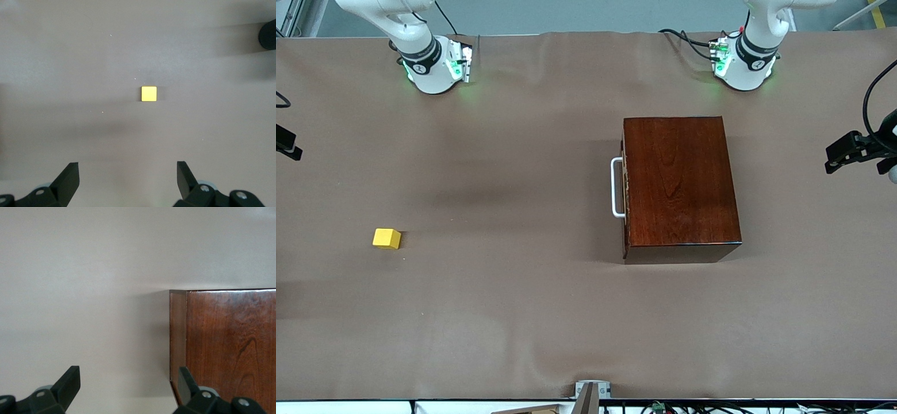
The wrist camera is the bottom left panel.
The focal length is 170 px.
The box at (233, 344): nearer than 0.66 m to the end effector's fingertips?
yes

